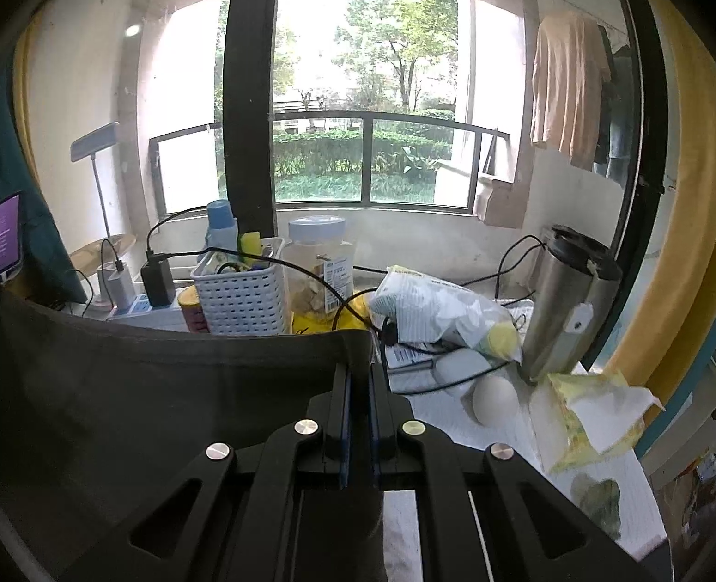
Give the depth of the point at (x=565, y=264) relative to the camera. Report lengths in m. Round it. Format: JSON
=> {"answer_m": 0.2}
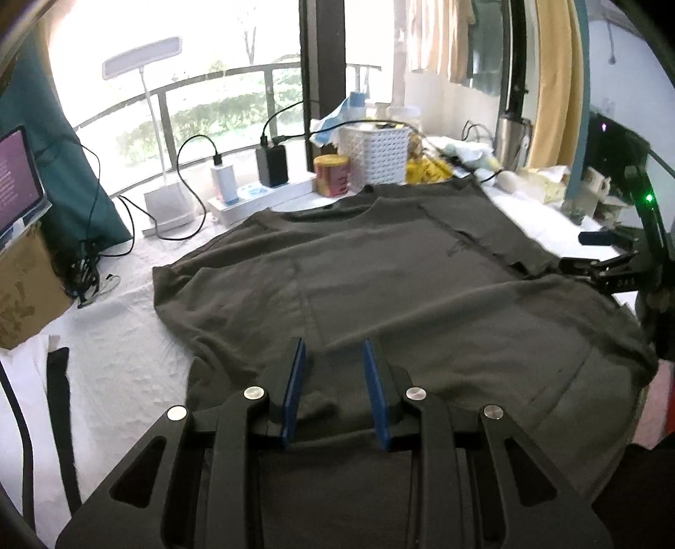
Give the depth of the point at (x=259, y=243) relative to the camera. Report lengths in m. Round it. Format: JSON
=> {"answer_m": 0.3}
